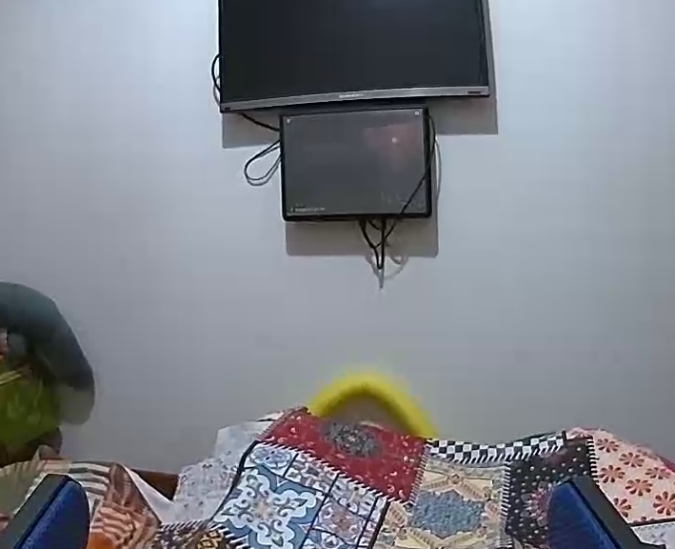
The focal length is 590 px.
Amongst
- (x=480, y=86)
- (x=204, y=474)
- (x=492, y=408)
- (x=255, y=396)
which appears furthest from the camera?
(x=255, y=396)

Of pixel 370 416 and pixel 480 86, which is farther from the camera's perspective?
pixel 370 416

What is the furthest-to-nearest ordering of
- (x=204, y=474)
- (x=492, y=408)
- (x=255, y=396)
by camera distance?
(x=255, y=396), (x=492, y=408), (x=204, y=474)

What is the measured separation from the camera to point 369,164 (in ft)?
4.98

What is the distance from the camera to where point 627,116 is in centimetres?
143.5

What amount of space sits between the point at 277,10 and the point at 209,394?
114.7 cm

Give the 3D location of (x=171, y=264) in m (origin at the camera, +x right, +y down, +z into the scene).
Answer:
(-0.498, -0.034, 1.729)

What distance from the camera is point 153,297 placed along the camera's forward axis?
68.98 inches

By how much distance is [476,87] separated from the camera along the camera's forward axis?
1.45 meters

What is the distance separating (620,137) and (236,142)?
3.536 ft

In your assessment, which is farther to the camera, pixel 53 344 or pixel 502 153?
pixel 53 344

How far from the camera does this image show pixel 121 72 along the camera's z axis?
67.22 inches

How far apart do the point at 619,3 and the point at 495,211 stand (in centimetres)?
72.3

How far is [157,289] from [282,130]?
2.032 ft

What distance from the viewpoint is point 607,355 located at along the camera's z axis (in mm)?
1505

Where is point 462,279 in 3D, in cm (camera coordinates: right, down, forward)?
(33.7, 1.2, 157.2)

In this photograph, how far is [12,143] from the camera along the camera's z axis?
5.932 feet

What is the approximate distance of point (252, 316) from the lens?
1698 mm

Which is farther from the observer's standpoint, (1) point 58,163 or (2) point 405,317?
(1) point 58,163

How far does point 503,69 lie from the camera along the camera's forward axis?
1.49 m

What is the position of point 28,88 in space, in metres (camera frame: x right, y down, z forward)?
(-1.063, -0.671, 1.779)

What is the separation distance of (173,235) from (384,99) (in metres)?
0.73

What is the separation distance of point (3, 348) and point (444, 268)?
129.8 cm
